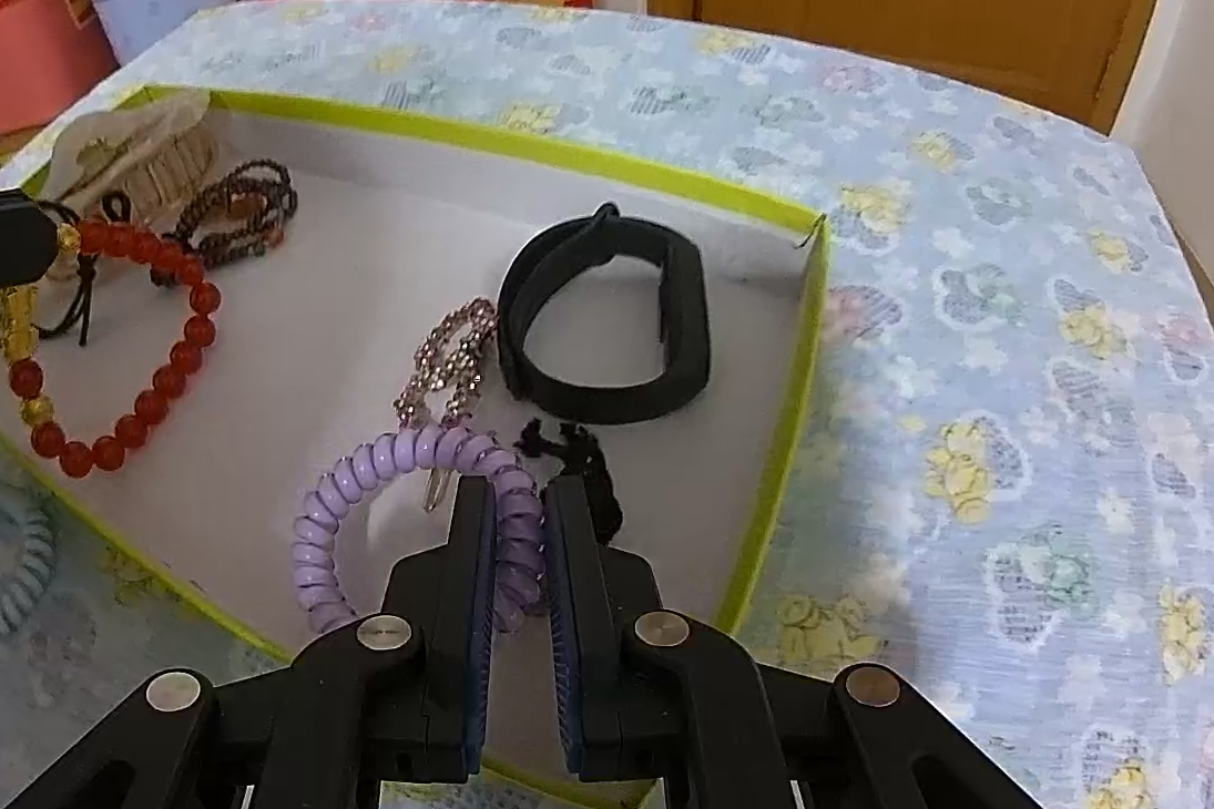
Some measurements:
Is the flowered blue cloth seen at 1019,505's pixel x-coordinate greater than half the image width?

Yes

If the arm reached for the image centre instead of the pink bin seen at 28,45, which way would it be off from the pink bin seen at 28,45, right or left?

Right

